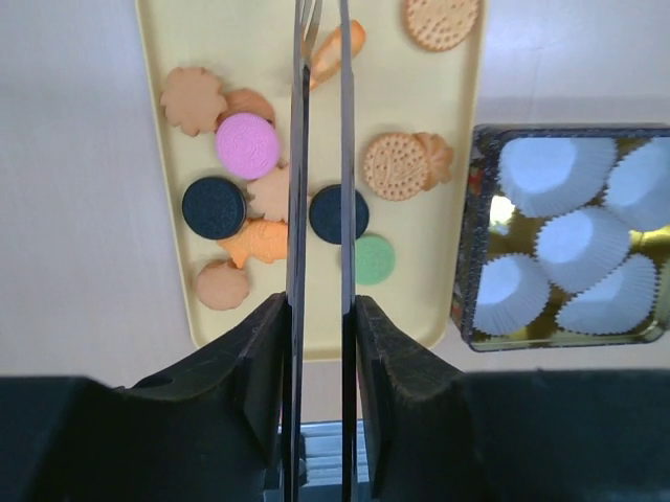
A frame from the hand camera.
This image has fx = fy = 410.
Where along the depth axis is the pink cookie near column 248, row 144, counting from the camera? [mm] 277
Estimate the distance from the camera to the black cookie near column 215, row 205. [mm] 291
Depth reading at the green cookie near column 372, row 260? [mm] 332
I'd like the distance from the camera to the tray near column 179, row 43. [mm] 264
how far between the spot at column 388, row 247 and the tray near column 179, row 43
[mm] 206
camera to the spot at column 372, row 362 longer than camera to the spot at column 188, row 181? Nope
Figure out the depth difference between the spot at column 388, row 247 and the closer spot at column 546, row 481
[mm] 301
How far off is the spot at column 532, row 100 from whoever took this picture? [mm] 301
